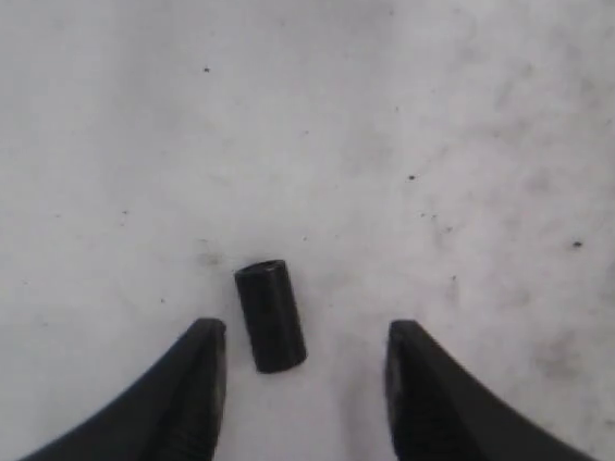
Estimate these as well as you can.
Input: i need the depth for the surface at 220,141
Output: 184 millimeters
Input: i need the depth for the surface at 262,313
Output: 174 millimeters
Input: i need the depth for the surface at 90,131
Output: 181 millimeters
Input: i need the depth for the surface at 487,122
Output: 191 millimeters
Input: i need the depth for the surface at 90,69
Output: 179 millimeters
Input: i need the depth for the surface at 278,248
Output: 189 millimeters
